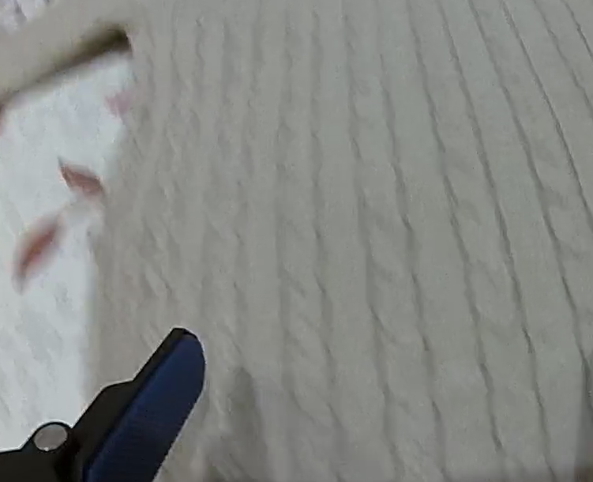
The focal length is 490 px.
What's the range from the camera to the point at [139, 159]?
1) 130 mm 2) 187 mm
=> 2)
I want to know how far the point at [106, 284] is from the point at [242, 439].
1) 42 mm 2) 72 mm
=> 2)
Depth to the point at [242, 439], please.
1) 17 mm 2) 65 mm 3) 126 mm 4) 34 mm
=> 3)
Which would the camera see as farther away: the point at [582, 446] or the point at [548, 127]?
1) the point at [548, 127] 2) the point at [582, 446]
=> 1)
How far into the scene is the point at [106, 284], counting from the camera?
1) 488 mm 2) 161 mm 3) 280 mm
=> 2)
